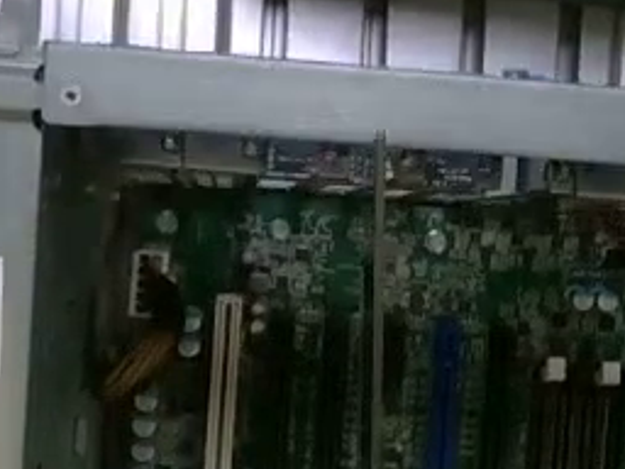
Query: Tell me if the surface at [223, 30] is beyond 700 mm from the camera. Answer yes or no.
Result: No
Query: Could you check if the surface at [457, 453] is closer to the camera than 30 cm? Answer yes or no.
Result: No
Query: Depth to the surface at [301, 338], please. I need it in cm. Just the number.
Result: 35.7
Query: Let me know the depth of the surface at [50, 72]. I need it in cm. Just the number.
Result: 19.9
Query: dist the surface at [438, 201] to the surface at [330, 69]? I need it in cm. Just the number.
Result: 16.6
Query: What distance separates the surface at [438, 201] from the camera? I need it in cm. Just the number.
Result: 36.2
